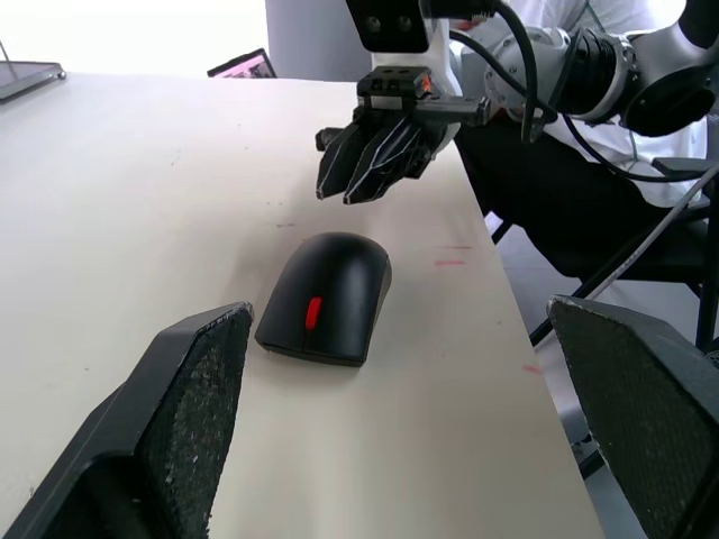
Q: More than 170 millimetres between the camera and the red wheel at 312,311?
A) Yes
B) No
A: A
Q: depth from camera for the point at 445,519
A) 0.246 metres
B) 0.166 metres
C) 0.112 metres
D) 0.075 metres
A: B
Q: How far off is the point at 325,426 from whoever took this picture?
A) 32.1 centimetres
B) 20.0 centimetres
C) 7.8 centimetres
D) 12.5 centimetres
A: B
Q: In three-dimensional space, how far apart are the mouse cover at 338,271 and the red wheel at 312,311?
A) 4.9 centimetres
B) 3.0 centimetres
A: B
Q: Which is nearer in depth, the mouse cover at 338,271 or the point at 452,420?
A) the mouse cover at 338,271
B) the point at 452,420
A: B
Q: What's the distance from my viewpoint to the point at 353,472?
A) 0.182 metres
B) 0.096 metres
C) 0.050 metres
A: A
